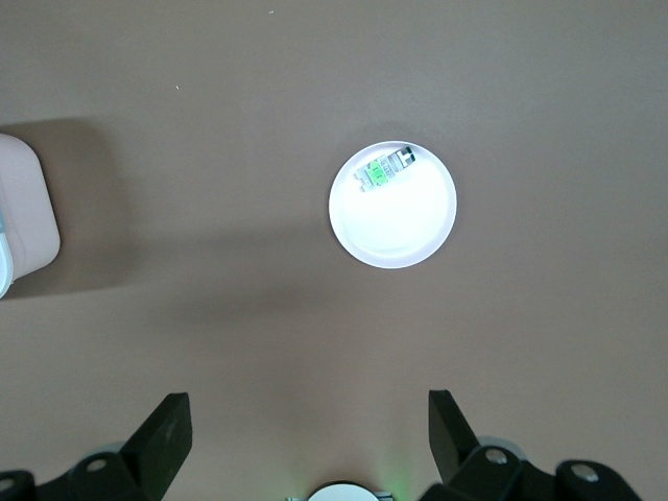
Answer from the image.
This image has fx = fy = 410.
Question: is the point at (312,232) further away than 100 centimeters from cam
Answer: No

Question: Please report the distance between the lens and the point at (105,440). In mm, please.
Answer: I'd say 694 millimeters.

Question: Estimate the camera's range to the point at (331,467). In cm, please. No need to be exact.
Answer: Estimated at 70 centimeters.

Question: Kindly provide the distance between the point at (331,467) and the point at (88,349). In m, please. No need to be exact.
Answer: About 0.45 meters.

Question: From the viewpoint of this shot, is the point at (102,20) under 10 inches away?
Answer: No

